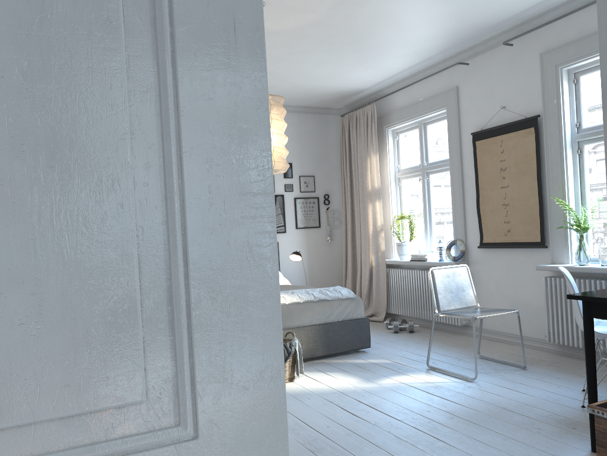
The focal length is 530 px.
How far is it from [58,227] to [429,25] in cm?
445

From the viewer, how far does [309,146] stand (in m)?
7.12

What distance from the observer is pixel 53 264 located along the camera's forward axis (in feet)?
1.92

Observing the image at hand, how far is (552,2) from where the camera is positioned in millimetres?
4116

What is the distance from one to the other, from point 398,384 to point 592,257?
1932 mm

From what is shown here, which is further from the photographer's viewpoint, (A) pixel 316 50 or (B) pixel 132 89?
(A) pixel 316 50

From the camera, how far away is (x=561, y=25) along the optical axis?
14.0 feet

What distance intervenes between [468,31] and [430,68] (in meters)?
0.97

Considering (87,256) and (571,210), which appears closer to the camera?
(87,256)

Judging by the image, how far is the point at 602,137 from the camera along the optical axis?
162 inches

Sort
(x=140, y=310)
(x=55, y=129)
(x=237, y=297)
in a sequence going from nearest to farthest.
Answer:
(x=55, y=129), (x=140, y=310), (x=237, y=297)

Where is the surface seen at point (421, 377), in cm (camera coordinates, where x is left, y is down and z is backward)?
(-88, 105, -394)

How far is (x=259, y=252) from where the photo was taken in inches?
27.3

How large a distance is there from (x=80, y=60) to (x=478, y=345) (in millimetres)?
4343

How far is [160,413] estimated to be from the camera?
25.2 inches

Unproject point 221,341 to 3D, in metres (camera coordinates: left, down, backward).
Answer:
(0.10, 0.13, -0.67)

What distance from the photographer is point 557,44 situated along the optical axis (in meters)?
4.31

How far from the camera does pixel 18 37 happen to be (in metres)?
0.57

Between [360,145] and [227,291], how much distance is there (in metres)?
6.11

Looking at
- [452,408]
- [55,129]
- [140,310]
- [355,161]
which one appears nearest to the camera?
[55,129]

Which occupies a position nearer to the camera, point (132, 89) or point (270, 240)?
point (132, 89)

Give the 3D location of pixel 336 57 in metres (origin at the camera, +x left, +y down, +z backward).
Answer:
(-0.32, -1.75, -5.11)

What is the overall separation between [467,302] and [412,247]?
1.94 metres
